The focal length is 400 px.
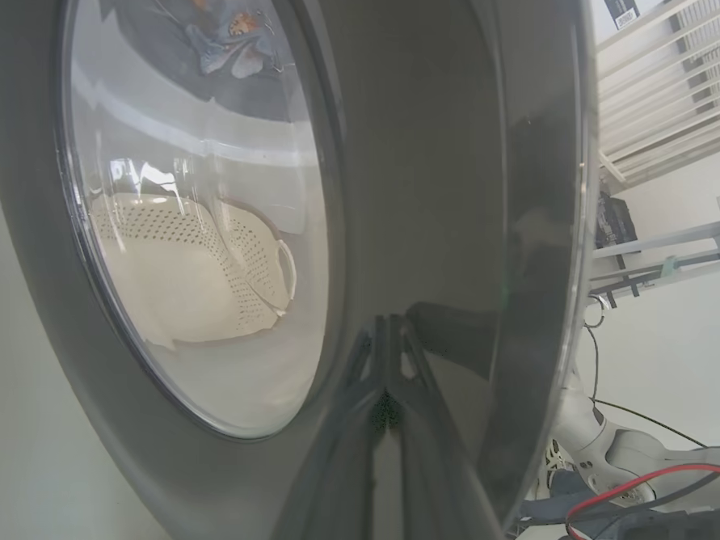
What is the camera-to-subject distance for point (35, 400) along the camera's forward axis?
1.669ft

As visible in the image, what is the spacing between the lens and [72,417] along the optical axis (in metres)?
0.526

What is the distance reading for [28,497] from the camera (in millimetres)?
475

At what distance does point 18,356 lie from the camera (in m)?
0.513

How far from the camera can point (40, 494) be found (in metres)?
0.483

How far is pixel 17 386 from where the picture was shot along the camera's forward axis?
50.3cm

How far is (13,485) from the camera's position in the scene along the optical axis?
471 mm

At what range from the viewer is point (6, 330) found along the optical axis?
515 millimetres

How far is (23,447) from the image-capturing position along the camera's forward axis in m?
0.488
